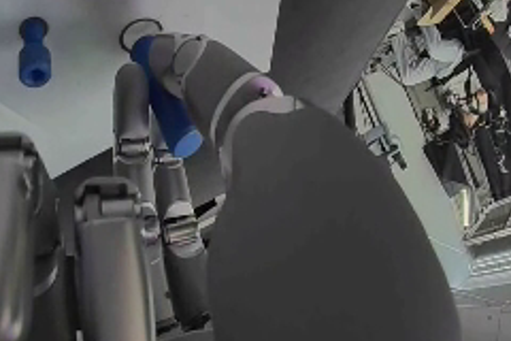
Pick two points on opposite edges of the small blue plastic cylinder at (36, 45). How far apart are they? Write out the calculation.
Real span ≈ 2.2 cm
Opposite edges: (36, 18), (36, 86)
Span in pixels = 86 - 18 = 68 px
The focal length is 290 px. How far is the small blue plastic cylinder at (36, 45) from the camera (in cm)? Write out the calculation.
Depth = focal length * real span / span in pixels = 290 * 2.2 / 68 = 9.4 cm
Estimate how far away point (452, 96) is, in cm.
242.1
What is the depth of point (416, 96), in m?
2.661
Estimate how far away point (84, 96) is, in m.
0.152
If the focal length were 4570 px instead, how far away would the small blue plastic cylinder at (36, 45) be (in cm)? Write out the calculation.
Depth = focal length * real span / span in pixels = 4570 * 2.2 / 68 = 147.9 cm
